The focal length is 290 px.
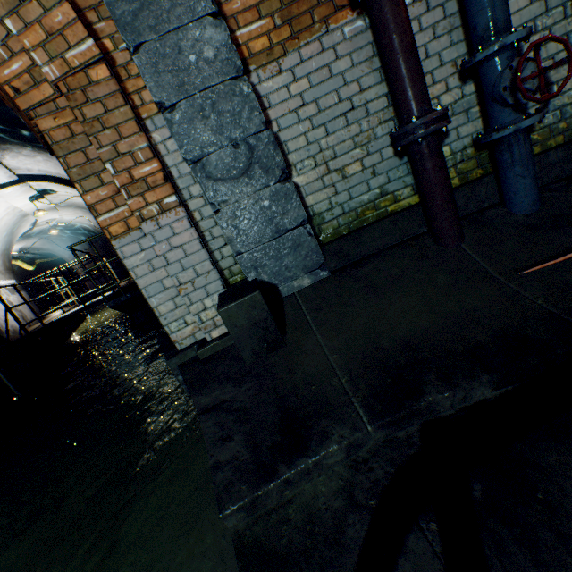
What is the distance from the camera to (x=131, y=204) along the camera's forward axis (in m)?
2.16

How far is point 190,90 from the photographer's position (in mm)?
2004

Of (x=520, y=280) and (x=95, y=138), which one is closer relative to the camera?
(x=520, y=280)

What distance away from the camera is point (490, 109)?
6.56 feet

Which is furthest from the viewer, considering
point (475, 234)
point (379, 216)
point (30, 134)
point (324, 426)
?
point (30, 134)

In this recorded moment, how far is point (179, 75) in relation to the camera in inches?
77.7

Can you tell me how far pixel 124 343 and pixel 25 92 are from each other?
5.38 m

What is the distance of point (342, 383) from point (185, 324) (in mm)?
1557

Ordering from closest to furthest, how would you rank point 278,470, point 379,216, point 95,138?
point 278,470, point 95,138, point 379,216

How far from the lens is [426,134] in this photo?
1.89m

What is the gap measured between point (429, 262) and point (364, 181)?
0.87 m

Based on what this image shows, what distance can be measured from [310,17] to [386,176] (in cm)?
129

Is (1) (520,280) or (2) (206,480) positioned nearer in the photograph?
(2) (206,480)

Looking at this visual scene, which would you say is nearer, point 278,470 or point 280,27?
point 278,470

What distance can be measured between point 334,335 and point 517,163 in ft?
5.86

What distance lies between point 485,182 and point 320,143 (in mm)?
1377

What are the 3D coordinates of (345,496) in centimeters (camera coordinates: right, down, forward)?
(25, 90, 122)

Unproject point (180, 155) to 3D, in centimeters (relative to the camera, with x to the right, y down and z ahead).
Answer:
(-84, -103, 226)

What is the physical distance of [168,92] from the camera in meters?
1.99

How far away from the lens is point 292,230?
7.72 feet

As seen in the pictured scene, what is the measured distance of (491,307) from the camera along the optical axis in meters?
1.71

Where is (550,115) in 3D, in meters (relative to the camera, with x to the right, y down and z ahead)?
(2.03, -1.31, 2.19)

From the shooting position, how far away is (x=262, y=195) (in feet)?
7.34
